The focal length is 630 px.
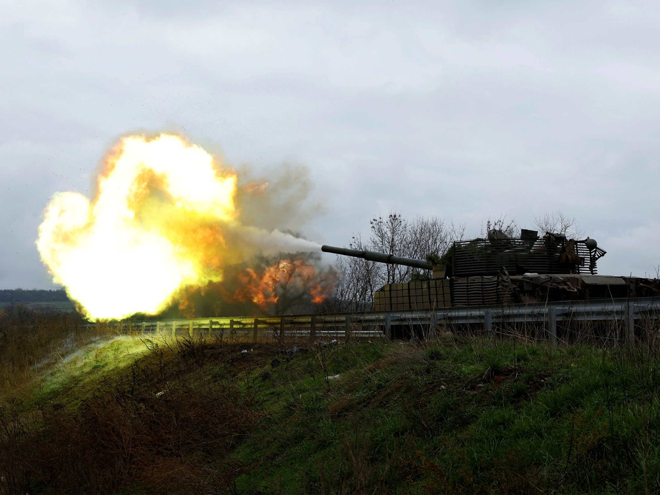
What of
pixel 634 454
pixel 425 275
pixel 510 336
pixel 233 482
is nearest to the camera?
pixel 634 454

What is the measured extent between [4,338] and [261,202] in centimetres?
1477

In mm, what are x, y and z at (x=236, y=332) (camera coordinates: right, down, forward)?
(-3533, 3241, 23738)

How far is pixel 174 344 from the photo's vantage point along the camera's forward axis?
75.1ft

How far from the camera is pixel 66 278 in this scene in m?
32.9

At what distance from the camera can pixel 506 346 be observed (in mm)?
10158

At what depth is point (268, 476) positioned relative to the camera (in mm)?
8778

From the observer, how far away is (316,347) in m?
16.0

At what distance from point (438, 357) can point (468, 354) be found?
26.9 inches

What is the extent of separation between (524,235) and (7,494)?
55.8 ft

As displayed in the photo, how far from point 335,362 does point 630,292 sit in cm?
1025

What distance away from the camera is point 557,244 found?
21621 mm

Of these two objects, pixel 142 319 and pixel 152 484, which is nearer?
pixel 152 484

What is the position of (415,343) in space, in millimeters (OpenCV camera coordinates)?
(1759, 1979, 12967)

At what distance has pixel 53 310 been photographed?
4487cm

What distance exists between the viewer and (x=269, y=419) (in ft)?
36.2

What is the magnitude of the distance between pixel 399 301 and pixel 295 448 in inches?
563

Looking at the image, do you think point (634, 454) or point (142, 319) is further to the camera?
point (142, 319)

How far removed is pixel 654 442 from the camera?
5.74 m

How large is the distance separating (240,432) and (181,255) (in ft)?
78.7

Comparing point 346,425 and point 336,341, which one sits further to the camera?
point 336,341

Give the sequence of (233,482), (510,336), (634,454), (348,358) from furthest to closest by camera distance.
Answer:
(348,358), (510,336), (233,482), (634,454)

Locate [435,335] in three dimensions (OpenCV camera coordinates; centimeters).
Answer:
(229, 190, 1355)
